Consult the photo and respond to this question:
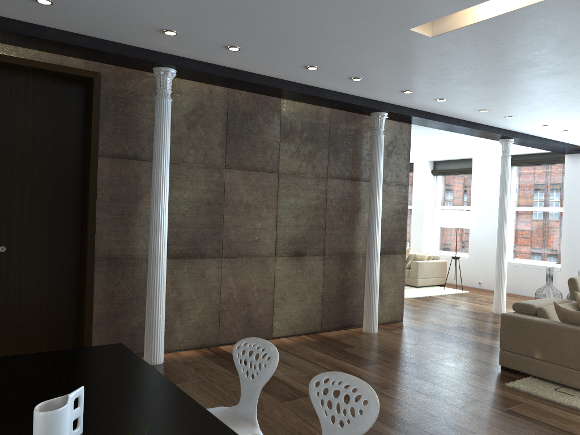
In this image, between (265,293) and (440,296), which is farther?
(440,296)

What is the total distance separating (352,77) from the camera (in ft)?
17.5

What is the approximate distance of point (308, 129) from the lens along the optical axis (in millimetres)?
6280

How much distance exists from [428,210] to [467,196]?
106cm

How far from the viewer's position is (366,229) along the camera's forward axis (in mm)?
6895

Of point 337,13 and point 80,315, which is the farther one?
point 80,315

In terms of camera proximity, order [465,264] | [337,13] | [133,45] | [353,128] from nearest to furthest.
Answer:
[337,13], [133,45], [353,128], [465,264]

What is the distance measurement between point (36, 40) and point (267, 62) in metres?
2.02

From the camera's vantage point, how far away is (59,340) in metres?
4.92

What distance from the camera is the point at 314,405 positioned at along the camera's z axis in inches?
88.8

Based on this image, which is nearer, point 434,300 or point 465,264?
point 434,300

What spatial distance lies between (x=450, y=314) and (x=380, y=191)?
280cm

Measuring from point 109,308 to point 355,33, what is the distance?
3435 millimetres

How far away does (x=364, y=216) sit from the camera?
6.86 meters

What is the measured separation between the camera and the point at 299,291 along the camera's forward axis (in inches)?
247

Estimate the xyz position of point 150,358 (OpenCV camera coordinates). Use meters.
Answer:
(-1.36, 1.37, 4.90)

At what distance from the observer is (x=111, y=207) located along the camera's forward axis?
4.93 meters

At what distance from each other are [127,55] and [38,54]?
0.79m

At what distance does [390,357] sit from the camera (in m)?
5.50

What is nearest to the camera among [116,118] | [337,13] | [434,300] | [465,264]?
[337,13]

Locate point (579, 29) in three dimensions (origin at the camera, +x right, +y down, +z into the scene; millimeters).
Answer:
(2173, -1411, 3774)

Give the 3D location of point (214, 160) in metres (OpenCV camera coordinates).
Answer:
(-0.83, -0.63, 5.55)

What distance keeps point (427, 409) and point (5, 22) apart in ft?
15.0
